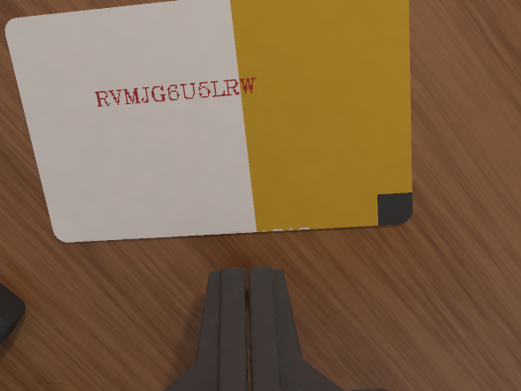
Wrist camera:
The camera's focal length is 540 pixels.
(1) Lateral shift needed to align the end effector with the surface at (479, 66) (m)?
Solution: right 0.049
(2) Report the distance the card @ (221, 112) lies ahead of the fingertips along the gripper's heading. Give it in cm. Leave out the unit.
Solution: 1.9
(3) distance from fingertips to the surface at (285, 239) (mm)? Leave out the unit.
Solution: 16
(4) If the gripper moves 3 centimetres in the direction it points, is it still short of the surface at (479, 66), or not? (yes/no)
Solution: No.
